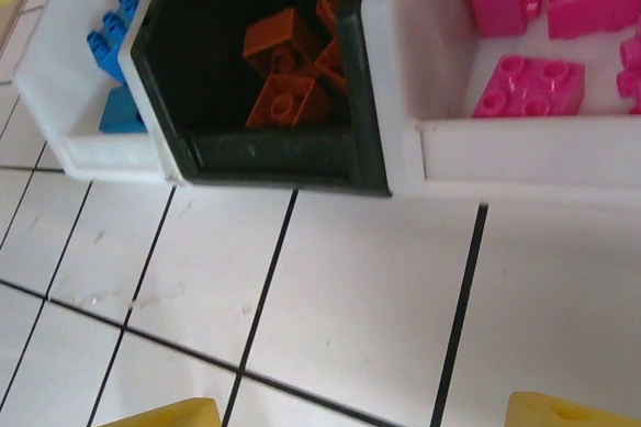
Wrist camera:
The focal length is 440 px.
Is the small orange-brown plastic brick @ (291, 100) to the right of the gripper? Answer yes or no. no
The location of the black rectangular bin @ (201, 85): how do I move the small orange-brown plastic brick @ (291, 100) there, using the camera's left/right, up/down and forward/back? Roughly is fine. left 5 centimeters, up 1 centimeter, forward 0 centimeters
